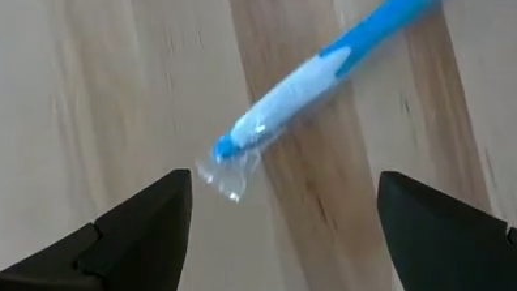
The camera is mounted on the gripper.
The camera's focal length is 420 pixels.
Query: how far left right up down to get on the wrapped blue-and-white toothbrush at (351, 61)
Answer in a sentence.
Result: Jog 3.3cm to the right and 1.9cm up.
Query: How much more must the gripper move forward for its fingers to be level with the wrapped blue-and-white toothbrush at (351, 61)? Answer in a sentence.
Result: It's 7.8cm.
